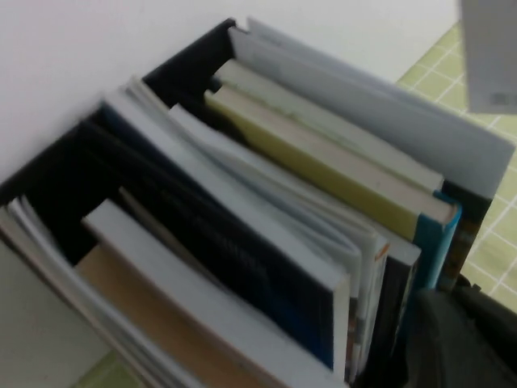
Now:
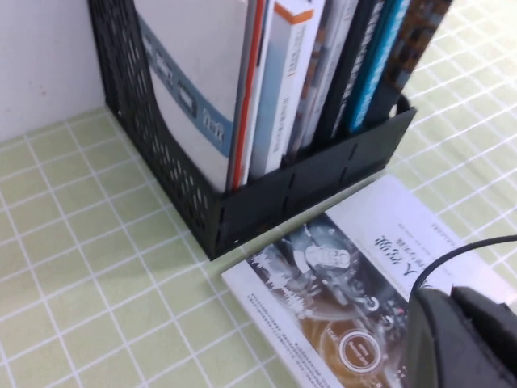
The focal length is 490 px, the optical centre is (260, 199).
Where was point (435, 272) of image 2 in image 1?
out of view
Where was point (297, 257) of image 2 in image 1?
out of view
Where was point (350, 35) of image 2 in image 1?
[384, 297]
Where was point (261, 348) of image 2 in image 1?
out of view
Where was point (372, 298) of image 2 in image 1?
out of view
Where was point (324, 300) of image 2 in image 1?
out of view
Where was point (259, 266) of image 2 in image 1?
out of view
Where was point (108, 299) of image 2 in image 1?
out of view
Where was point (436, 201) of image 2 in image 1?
out of view
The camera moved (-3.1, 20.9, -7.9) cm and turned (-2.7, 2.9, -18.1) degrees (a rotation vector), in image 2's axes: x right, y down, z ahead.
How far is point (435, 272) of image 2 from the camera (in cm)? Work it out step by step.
Same point in image 1: out of view, so can't triangulate
Depth by eye: about 52.7 cm
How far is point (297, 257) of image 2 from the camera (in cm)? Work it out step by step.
Same point in image 1: out of view, so can't triangulate
Depth by eye: about 52.2 cm
